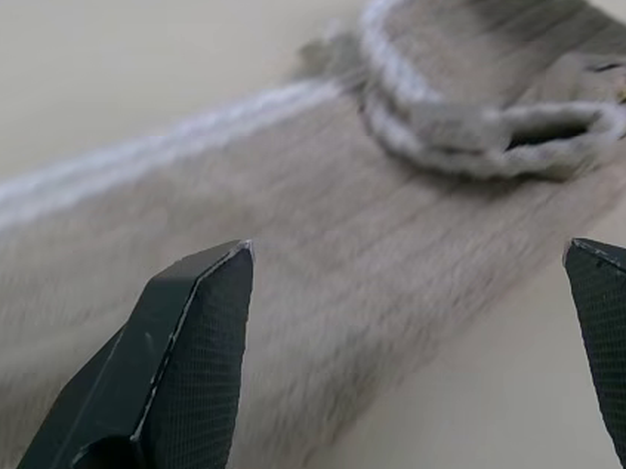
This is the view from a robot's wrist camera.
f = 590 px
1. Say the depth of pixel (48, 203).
16.8 centimetres
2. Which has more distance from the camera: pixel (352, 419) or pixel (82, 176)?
pixel (82, 176)
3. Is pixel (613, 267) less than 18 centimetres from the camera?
yes
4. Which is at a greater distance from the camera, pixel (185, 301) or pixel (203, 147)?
pixel (203, 147)
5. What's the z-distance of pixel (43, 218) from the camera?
16.4 centimetres
